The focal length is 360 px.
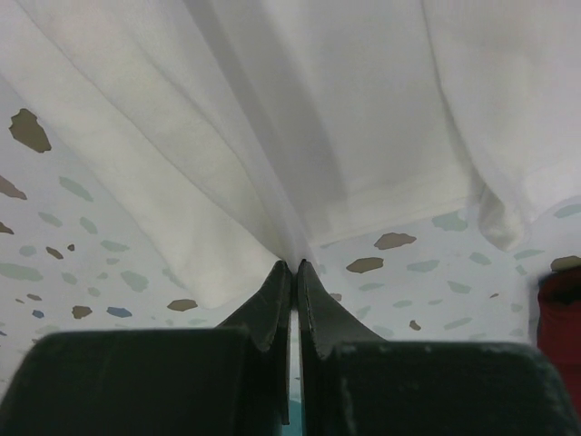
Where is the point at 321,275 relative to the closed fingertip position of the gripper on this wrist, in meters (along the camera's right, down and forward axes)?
(0.015, 0.012, 0.058)

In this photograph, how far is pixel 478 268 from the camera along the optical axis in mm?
201

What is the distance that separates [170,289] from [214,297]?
33 mm

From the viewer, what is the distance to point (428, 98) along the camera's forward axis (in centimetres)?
13.4

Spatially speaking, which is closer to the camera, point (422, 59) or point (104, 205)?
point (422, 59)

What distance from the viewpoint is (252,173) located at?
14.1 centimetres

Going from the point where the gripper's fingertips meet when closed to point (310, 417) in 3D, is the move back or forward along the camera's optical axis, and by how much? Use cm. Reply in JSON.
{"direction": "back", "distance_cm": 8.5}

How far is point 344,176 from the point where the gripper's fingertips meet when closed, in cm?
4.6

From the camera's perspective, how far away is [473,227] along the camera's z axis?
7.05 inches

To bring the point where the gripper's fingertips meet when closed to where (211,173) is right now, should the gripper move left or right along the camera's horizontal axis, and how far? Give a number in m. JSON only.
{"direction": "left", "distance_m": 0.033}

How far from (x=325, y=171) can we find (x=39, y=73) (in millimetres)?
113

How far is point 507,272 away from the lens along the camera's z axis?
20.4 centimetres

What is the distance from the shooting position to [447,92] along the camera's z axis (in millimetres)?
124

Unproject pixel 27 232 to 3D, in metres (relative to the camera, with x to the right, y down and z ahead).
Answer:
(-0.142, 0.004, 0.186)

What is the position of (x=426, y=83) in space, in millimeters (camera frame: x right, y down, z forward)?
(47, -51, 130)

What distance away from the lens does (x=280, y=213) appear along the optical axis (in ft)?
0.48

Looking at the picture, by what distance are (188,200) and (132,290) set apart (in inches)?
3.54

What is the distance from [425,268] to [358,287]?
0.133 feet

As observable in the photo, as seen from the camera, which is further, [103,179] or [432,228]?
[432,228]

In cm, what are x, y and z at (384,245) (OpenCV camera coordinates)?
(4.6, 1.2, 18.9)

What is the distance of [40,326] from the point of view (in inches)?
9.87

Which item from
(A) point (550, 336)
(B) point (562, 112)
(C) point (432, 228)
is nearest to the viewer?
(B) point (562, 112)

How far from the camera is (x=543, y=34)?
0.357ft

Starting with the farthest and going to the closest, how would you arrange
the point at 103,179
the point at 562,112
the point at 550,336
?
the point at 550,336 > the point at 103,179 > the point at 562,112

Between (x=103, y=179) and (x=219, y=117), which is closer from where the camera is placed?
(x=219, y=117)

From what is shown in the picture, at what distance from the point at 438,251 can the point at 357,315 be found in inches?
2.88

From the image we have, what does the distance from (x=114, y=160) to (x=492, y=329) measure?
0.25 metres
